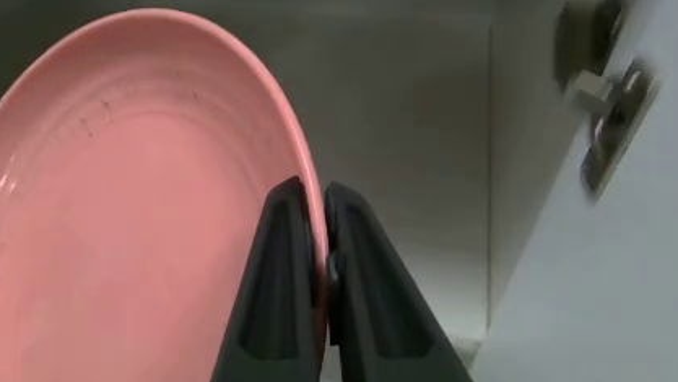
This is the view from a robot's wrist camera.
camera to the pink plate at (106,246) distance pls
Options: 8.5 cm | 17.2 cm | 12.1 cm | 24.5 cm
17.2 cm

camera distance: the spot at (454,236) less than the spot at (187,127)?
Options: No | Yes
No

I want the one farther from the camera, the spot at (587,169) or the spot at (83,101).
Options: the spot at (587,169) | the spot at (83,101)
the spot at (587,169)

Would you say the spot at (457,267) is behind the spot at (586,36), depth-wise, from the camera's view?
Options: Yes | No
Yes

